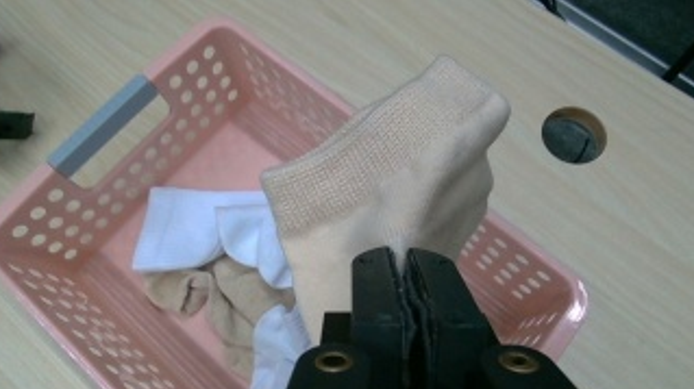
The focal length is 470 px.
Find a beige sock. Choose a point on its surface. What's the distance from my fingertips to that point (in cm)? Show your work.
Where the fingertips would meet: at (395, 285), depth ≈ 11.2 cm
Beige sock: at (388, 187), depth ≈ 13.4 cm
Forward = object depth - fingertip depth = 13.4 - 11.2 = 2.2 cm
Right of the fingertips ≈ 0.0 cm
Down from the fingertips ≈ -2.6 cm
Straight-line distance = √(forward² + right² + down²) = √(2.2² + 0.0² + (-2.6)²) = 3.4 cm
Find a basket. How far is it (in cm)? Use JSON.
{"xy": [251, 114], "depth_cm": 37.5}
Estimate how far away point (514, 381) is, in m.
0.067
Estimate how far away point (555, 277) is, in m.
0.256
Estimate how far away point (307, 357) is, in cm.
7.3
